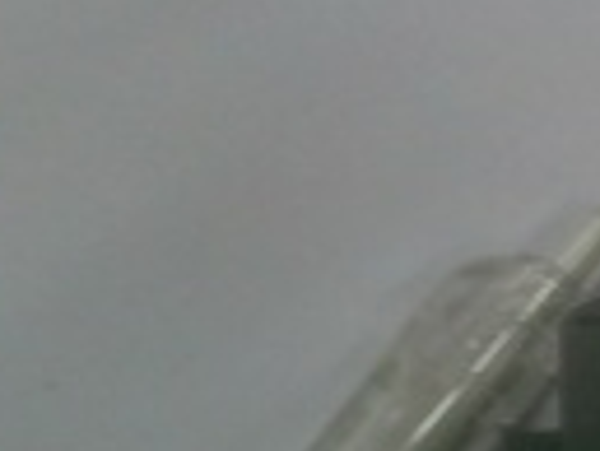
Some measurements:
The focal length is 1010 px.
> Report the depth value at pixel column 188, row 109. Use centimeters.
13.1 centimetres.
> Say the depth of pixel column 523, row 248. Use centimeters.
11.7 centimetres.
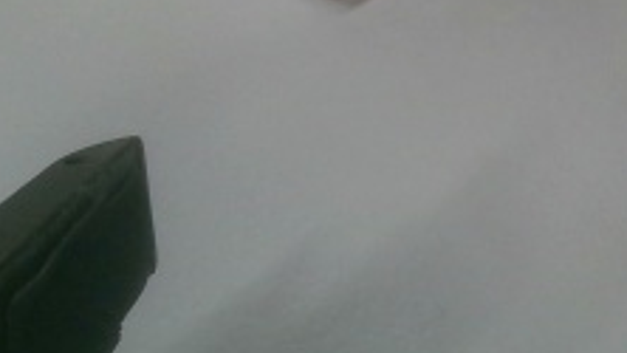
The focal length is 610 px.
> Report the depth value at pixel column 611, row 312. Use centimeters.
13.2 centimetres.
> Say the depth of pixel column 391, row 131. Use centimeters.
15.5 centimetres.
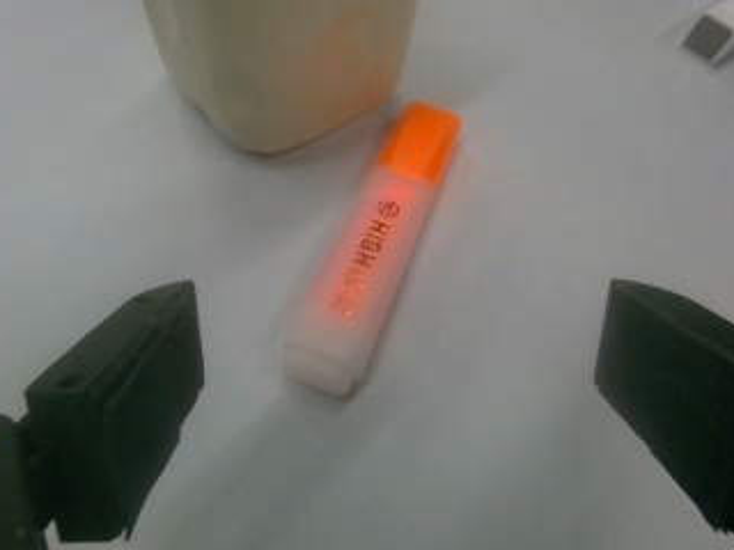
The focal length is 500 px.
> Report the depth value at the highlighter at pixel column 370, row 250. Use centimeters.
15.7 centimetres.
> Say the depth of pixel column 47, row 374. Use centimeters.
6.2 centimetres.
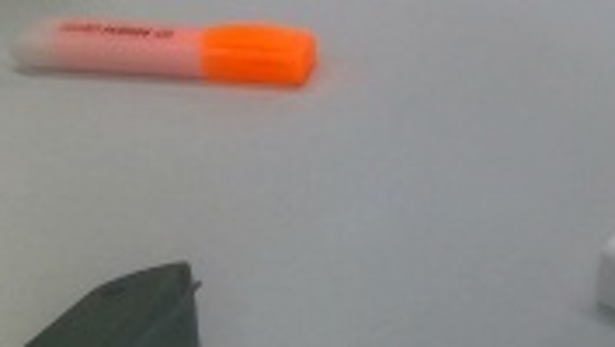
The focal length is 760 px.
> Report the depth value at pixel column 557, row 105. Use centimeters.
26.9 centimetres.
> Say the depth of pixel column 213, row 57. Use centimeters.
30.3 centimetres.
